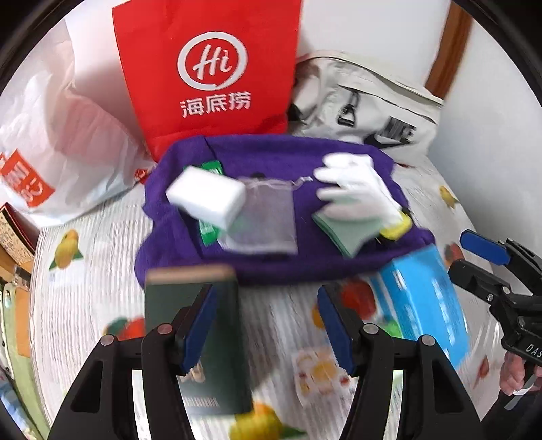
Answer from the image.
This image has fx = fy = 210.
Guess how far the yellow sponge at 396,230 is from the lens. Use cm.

22.1cm

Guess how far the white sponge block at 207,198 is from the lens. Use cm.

21.3cm

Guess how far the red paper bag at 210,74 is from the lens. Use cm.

19.6cm

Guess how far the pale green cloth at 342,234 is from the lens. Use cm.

23.1cm

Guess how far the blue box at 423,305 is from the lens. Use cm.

15.8cm

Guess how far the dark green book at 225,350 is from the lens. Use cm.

12.8cm

